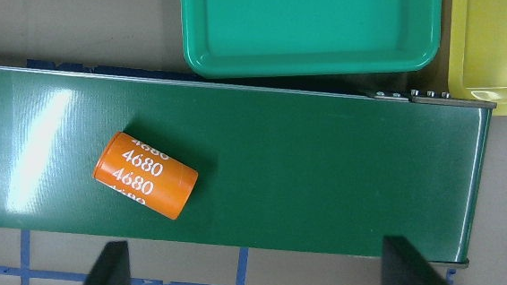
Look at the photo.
Does the hand's line of travel pass the orange cylinder @ <133, 168> at a distance of 4 cm or less?
nope
The orange cylinder @ <133, 168> — how far ahead of the fingertips along the approach axis (cm)?
19.9 cm
